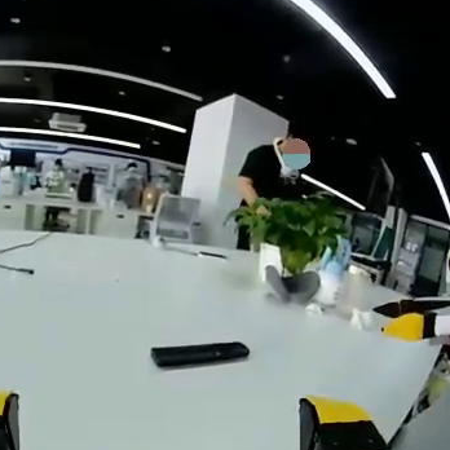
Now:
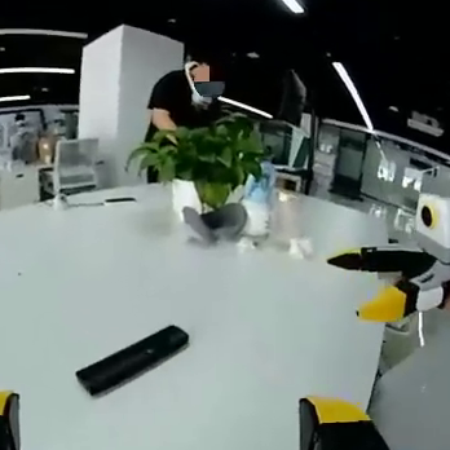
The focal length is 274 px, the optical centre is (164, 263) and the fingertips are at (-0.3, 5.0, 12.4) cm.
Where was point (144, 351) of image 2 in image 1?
[212, 351]
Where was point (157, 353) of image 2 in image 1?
[221, 355]
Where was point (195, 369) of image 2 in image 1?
[250, 375]
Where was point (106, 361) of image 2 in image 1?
[178, 348]
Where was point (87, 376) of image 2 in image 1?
[159, 354]
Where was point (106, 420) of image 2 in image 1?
[166, 392]
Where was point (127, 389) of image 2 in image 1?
[190, 373]
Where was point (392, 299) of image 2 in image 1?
[413, 321]
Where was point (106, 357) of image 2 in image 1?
[179, 346]
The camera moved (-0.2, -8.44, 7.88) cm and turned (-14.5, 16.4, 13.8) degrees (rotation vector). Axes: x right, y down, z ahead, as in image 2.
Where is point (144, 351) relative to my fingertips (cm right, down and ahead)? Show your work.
In image 1: (212, 351)
Lens distortion: small
Corrected for the turn = (212, 351) rotated by (14.5, -16.4, -13.8) degrees = (143, 274)
Parallax in y = 274 - 351 = -77 px
Pixels from centre = 274 - 263 = 11 px
Depth = (focal length * move down - pixels from centre * move ahead) / parallax = (274 * (-8.44) - 11 * 7.88) / (-77) = (-2312.56 - 86.68) / (-77) = -2399.24 / (-77) = 31.2 cm
Right of the camera ≈ -2.4 cm
Down from the camera ≈ 10.4 cm
From the fingertips = (right, down, depth) - fingertips = (-2.4, 10.4, 31.2) - (-0.3, 5.0, 12.4) = (-2.1, 5.4, 18.8) cm
Is that point where the fingertips would close? no
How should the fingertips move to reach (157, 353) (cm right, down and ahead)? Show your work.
In image 1: (221, 355)
Lens distortion: small
Corrected for the turn = (221, 355) rotated by (14.5, -16.4, -13.8) degrees = (152, 276)
Parallax in y = 276 - 353 = -77 px
Pixels from centre = 276 - 263 = 13 px
Depth = (focal length * move down - pixels from centre * move ahead) / parallax = (274 * (-8.44) - 13 * 7.88) / (-77) = (-2312.56 - 102.44) / (-77) = -2415 / (-77) = 31.4 cm
Right of the camera ≈ -0.9 cm
Down from the camera ≈ 10.7 cm
From the fingertips = (right, down, depth) - fingertips = (-0.9, 10.7, 31.4) - (-0.3, 5.0, 12.4) = (-0.6, 5.7, 19.0) cm
Is that point where the fingertips would close? no
